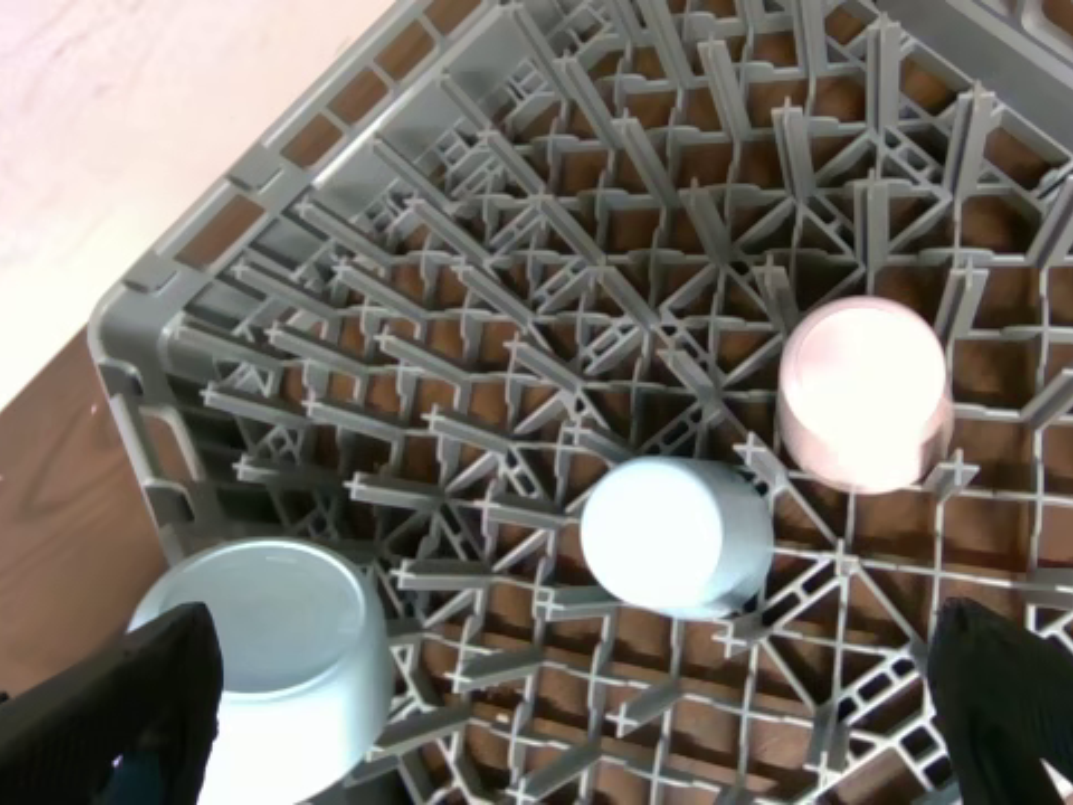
(1) Which half of the picture would contain the pinkish cup at column 863, row 390, left or right, after a flip that keeps the top and bottom edges where they are?
Solution: left
(2) If one arm comes in from the left edge of the photo and another from the right, which arm is nearer to the pinkish cup at column 863, row 390, right or left?
Solution: right
